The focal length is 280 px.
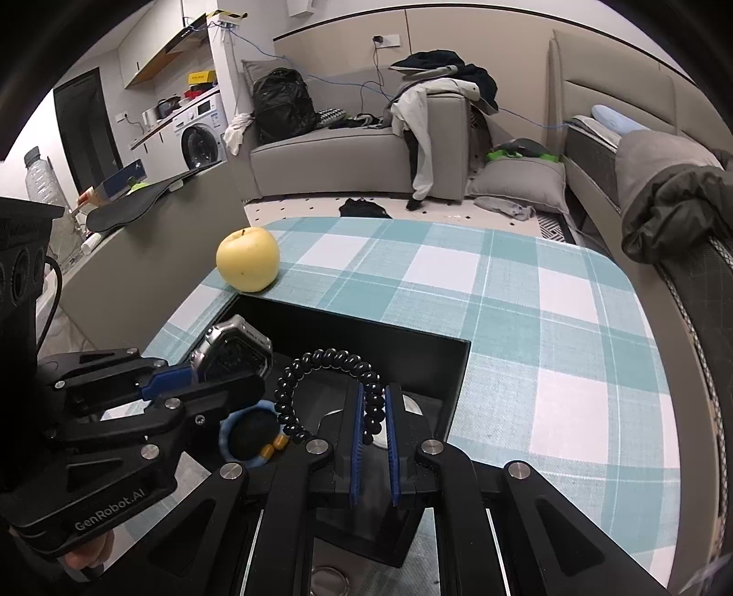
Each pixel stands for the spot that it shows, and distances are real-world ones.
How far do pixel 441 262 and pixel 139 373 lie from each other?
29.9 cm

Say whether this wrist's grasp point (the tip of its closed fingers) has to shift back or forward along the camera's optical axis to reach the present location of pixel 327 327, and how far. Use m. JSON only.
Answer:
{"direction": "forward", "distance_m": 0.050}

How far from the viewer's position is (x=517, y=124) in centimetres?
123.3

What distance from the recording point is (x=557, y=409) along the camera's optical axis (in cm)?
17.4

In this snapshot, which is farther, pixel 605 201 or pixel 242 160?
pixel 242 160

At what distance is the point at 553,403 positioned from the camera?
0.587 ft

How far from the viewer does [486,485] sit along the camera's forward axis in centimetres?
6.5

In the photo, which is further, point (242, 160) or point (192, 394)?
point (242, 160)

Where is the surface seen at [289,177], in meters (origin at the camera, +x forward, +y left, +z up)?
(1.324, 0.456, 0.746)

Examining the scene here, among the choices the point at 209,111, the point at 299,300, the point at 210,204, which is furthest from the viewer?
the point at 209,111

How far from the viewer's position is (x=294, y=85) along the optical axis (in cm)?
109.2

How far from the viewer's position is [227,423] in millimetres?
187

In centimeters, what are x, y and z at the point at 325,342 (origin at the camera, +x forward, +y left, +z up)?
(19.4, 3.4, -1.7)

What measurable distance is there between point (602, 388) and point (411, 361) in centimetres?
17.4

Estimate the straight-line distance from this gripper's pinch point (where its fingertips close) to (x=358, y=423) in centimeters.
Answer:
3.9

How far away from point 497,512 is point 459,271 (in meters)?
0.267

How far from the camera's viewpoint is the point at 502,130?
1290 mm

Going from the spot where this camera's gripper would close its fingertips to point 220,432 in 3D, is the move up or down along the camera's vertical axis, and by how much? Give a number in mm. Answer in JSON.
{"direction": "down", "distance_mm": 52}

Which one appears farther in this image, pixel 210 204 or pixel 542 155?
pixel 542 155

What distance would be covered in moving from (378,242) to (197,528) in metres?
0.347

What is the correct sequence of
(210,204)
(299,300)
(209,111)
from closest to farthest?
(299,300), (210,204), (209,111)

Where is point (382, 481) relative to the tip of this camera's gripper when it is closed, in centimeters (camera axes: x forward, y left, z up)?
(2.9, -0.4, -6.8)

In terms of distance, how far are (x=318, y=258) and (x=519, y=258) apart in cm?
24.9

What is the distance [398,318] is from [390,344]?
0.093 meters

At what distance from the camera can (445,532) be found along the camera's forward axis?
0.164ft

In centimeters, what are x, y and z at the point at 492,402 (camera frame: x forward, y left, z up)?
(19.0, -8.7, -6.3)

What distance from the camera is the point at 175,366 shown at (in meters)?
0.111
